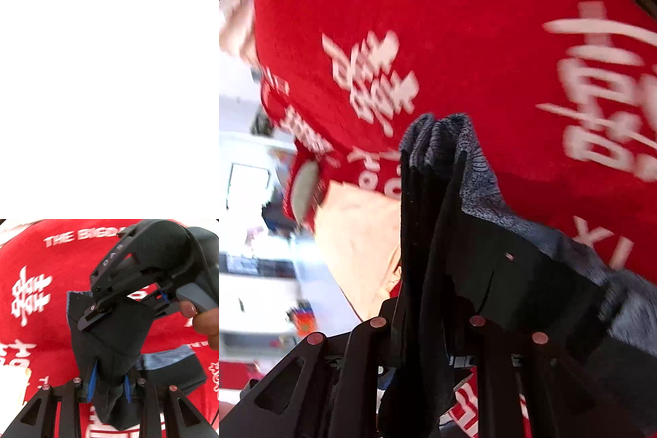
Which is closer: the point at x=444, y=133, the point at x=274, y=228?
point at x=444, y=133
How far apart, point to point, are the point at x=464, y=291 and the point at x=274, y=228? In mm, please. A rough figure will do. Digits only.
3914
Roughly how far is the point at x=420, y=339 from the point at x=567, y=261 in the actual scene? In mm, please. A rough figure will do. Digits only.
230
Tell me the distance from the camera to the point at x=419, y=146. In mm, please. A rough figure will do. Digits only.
116
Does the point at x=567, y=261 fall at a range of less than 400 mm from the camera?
yes
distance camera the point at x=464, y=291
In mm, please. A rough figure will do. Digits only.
329
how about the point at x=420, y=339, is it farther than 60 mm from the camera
yes
